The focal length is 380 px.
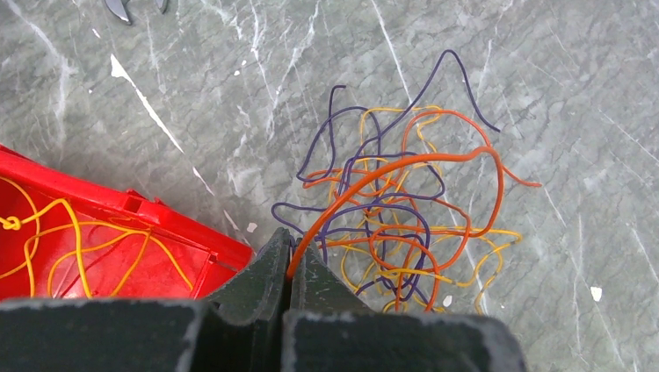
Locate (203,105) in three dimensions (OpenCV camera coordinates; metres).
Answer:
(-0.095, -0.060, 0.282)

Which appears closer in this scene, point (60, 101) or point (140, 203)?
point (140, 203)

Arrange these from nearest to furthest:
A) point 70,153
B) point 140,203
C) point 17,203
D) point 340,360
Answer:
point 340,360, point 140,203, point 17,203, point 70,153

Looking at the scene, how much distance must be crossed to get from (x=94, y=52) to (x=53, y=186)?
6.21 inches

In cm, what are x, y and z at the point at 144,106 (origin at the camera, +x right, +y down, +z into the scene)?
(-13.9, -6.0, 27.8)

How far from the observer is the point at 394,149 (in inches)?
11.25

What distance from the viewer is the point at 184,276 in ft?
0.753

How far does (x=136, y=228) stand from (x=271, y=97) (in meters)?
0.135

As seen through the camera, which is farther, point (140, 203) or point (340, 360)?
point (140, 203)

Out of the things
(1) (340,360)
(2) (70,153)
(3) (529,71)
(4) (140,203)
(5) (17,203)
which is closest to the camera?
(1) (340,360)

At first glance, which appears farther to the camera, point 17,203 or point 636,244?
point 636,244

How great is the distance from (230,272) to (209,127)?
116mm

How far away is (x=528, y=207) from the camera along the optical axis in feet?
0.926

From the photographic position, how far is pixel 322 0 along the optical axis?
1.043 ft

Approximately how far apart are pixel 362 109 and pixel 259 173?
3.64 inches

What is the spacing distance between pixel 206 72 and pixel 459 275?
0.784 ft

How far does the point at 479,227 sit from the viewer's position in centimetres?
27.5

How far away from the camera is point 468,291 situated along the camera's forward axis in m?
0.261

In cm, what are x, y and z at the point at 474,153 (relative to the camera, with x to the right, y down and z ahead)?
(10.8, -2.4, 28.7)

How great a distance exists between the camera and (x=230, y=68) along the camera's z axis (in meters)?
0.293

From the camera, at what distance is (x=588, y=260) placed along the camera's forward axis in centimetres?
27.5

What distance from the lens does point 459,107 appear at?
301mm

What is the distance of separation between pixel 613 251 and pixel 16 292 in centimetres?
40.9
